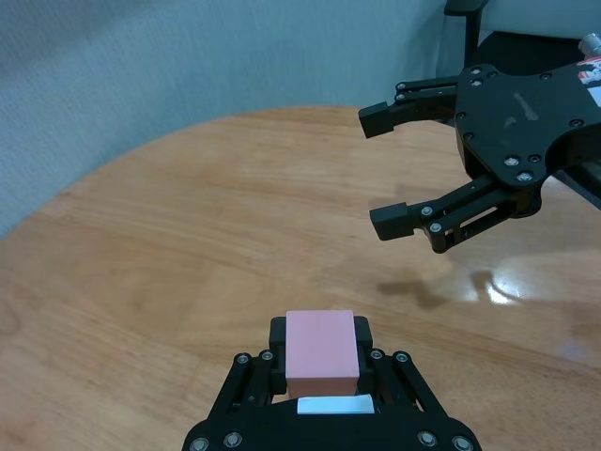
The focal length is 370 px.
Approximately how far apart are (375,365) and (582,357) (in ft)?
0.535

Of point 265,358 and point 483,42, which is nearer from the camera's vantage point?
point 265,358

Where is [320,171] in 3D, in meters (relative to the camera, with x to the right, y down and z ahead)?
(0.024, -0.057, 0.361)

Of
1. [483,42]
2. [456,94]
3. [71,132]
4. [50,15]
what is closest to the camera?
[456,94]

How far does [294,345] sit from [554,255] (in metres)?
0.221

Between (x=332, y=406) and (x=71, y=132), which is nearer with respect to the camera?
(x=332, y=406)

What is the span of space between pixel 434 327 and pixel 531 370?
0.196ft

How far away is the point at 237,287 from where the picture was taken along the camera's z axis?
293 mm

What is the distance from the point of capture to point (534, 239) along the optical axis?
27.6cm

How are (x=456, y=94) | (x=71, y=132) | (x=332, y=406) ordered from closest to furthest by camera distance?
1. (x=332, y=406)
2. (x=456, y=94)
3. (x=71, y=132)

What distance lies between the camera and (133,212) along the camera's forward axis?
0.371 metres

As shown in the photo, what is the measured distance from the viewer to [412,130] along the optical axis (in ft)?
1.234

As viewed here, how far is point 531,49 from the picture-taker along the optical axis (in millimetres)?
1001

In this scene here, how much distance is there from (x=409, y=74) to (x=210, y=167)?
2.904 ft

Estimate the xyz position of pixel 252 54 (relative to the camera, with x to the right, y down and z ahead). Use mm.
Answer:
(-68, -267, 562)

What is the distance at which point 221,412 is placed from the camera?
12.2 centimetres

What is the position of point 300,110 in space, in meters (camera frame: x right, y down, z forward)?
(0.006, -0.139, 0.431)

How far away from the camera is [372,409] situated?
11.3 cm

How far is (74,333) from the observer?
292 millimetres

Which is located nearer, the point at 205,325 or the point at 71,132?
the point at 205,325

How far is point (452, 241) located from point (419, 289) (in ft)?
0.338

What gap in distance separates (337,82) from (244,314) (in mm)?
639

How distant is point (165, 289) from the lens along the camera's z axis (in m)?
0.304
